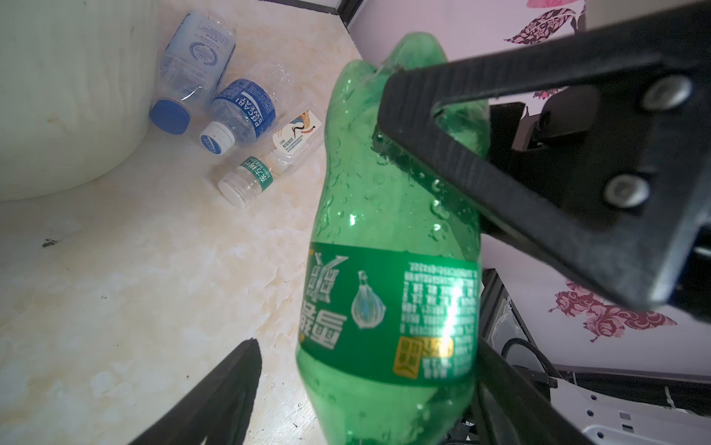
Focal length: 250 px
Turned upside down, would this picture show the blue-capped bottle at pixel (x=248, y=107) on the gripper's right?
A. yes
B. no
Answer: A
If both were the same real size, which would look smaller in the photo: the green bottle at pixel (x=386, y=349) or the blue-capped bottle at pixel (x=248, y=107)?
A. the green bottle
B. the blue-capped bottle
Answer: B
To approach the green bottle at pixel (x=386, y=349) from the side away from the blue-capped bottle at pixel (x=248, y=107), do I come in from the left or right, in the camera view?
A. left
B. right
Answer: B
With depth measured from the camera, does `depth(the bottle cap at pixel (x=216, y=136)) < depth(the green bottle at pixel (x=386, y=349))` hold?
A. no
B. yes
Answer: A
Does a band rising from the image's bottom edge touch the green bottle at pixel (x=386, y=349) before it touches the bottle cap at pixel (x=216, y=136)?
A. no
B. yes
Answer: B
Suppose the robot picks up the bottle cap at pixel (x=216, y=136), then the green bottle at pixel (x=386, y=349). Which way does its hand move between the picks, left or right?
A. left
B. right
Answer: B
